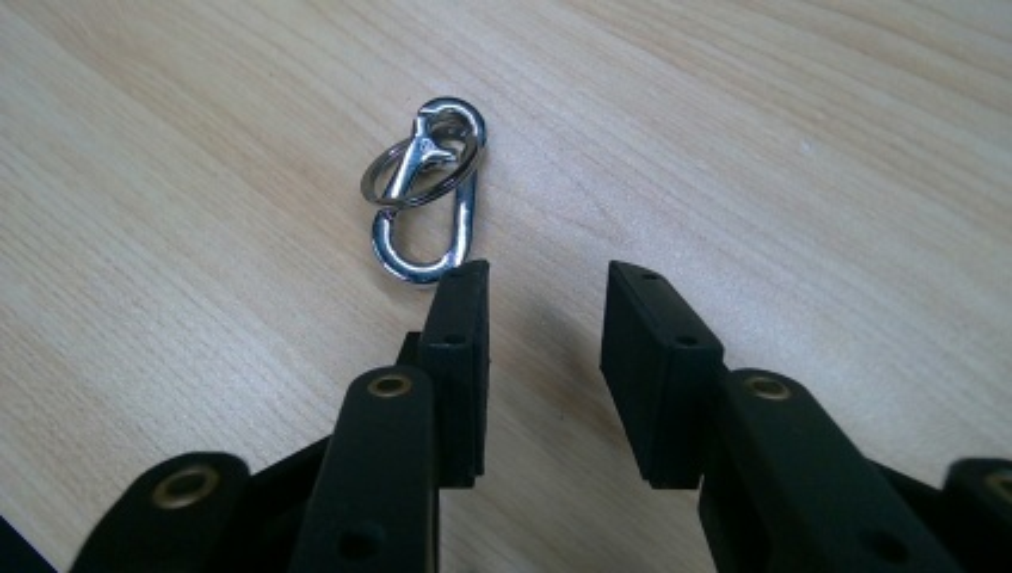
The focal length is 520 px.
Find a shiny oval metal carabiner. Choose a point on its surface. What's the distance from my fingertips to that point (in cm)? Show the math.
Where the fingertips would meet: at (546, 316), depth ≈ 11.2 cm
Shiny oval metal carabiner: at (447, 122), depth ≈ 12.8 cm
Ahead = object depth − fingertip depth = 12.8 − 11.2 = 1.6 cm
Right of the fingertips ≈ -2.3 cm
Down from the fingertips ≈ -4.7 cm
Distance = √(ahead² + right² + down²) = √(1.6² + (-2.3)² + (-4.7)²) = 5.5 cm
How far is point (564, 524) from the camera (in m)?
0.11
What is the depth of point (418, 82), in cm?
13.9
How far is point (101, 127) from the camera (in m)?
0.14
